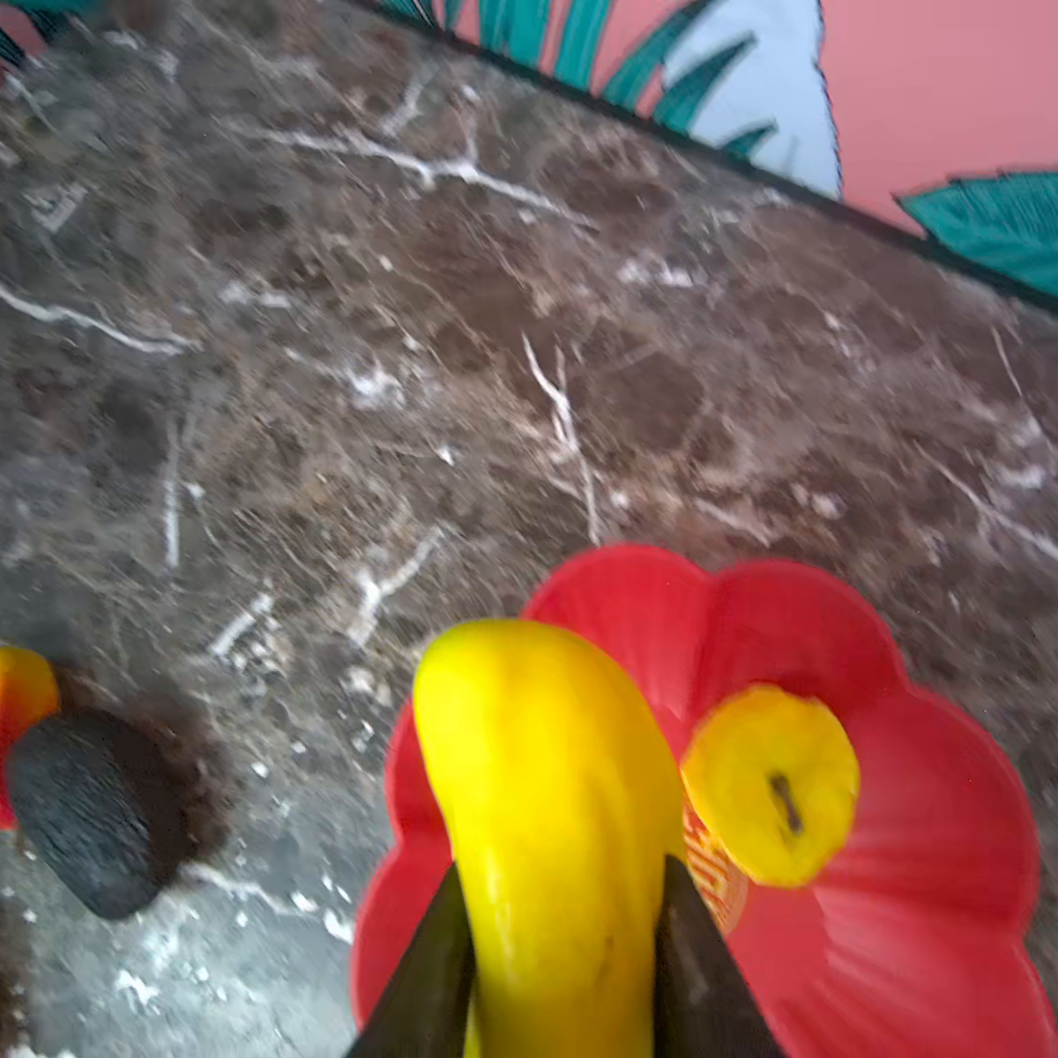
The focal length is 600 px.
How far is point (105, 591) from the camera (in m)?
0.311
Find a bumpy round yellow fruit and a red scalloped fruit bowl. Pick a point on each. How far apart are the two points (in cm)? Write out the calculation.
Bumpy round yellow fruit: pixel (769, 762), depth ~ 21.6 cm
Red scalloped fruit bowl: pixel (886, 964), depth ~ 23.5 cm
Offset in the image plane ~ 9.7 cm
Depth offset = 23.5 - 21.6 = 1.9 cm
Total distance = sqrt(offset in the image plane**2 + depth offset**2) = sqrt(9.7**2 + 1.9**2) = 9.9 cm
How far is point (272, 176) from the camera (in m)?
0.401
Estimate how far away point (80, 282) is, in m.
0.377
